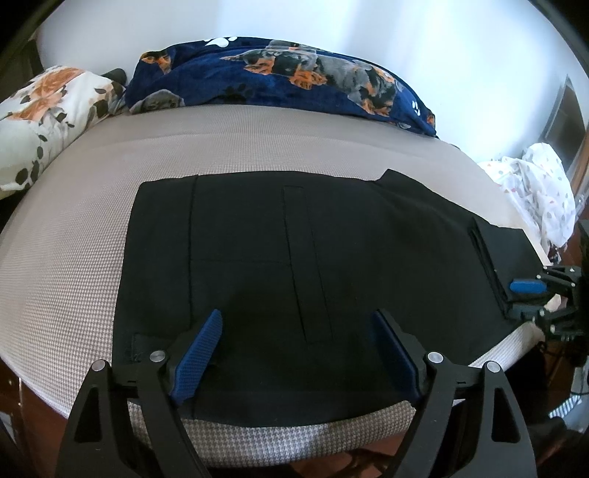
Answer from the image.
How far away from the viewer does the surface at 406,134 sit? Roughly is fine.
About 507mm.

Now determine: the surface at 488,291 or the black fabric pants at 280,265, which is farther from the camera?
The surface at 488,291.

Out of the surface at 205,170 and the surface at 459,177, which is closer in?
The surface at 205,170.

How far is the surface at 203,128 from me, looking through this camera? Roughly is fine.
About 307mm.

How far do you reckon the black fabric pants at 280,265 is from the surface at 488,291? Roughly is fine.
About 233mm.

